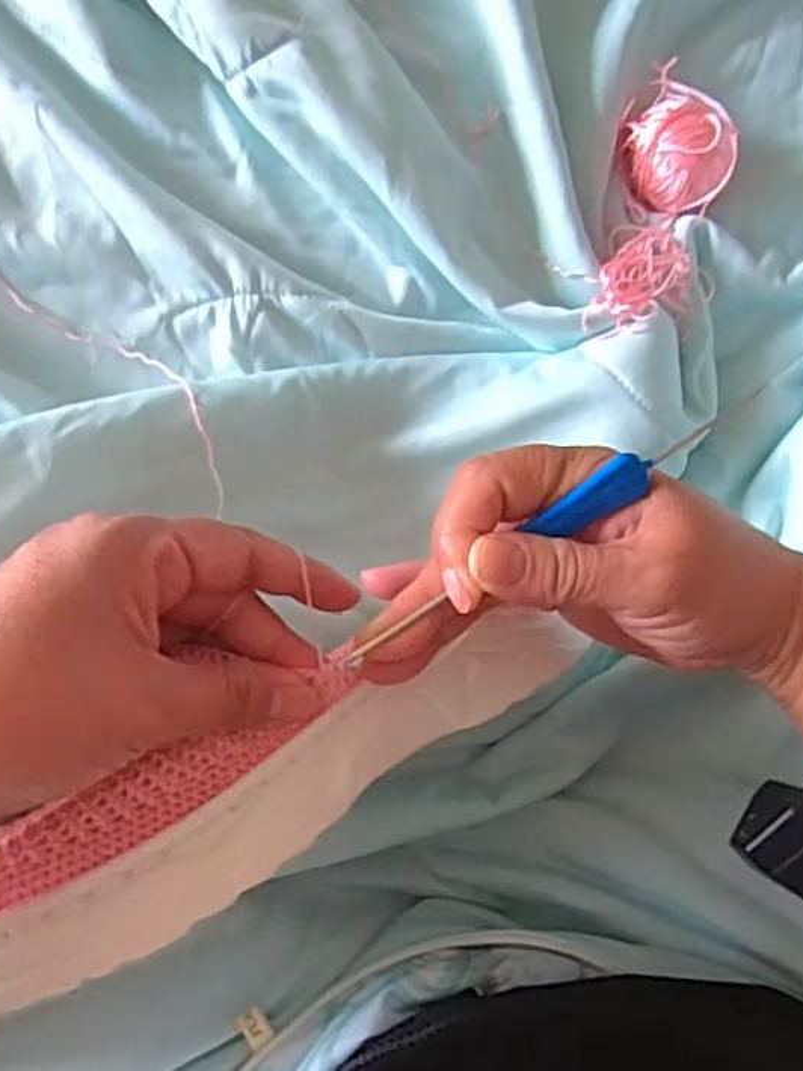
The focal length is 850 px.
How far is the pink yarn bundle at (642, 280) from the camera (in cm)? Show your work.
Endpoints: (643, 227), (643, 320)
Actual size ≈ 4.2 cm
Size in the image = 320 − 227 = 93 px
Depth = focal length × actual size ÷ size in the image = 850 × 4.2 ÷ 93 = 38.4 cm
